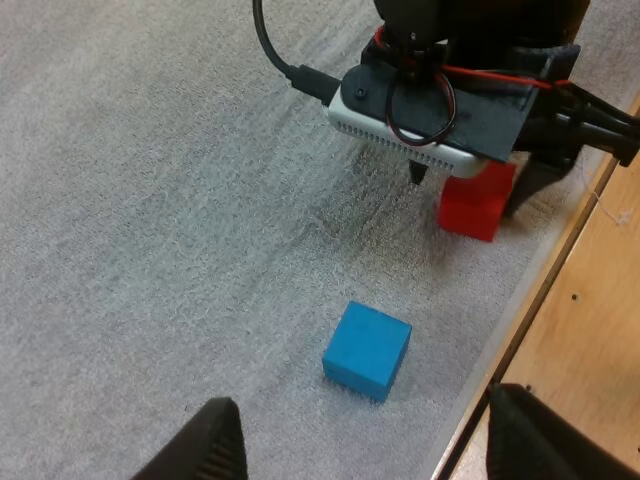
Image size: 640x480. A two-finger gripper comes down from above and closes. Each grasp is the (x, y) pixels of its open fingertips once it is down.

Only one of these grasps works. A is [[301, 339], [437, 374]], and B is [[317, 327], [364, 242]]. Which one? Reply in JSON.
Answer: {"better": "A", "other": "slips"}

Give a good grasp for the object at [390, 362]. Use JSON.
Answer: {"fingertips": [[321, 338], [414, 378]]}

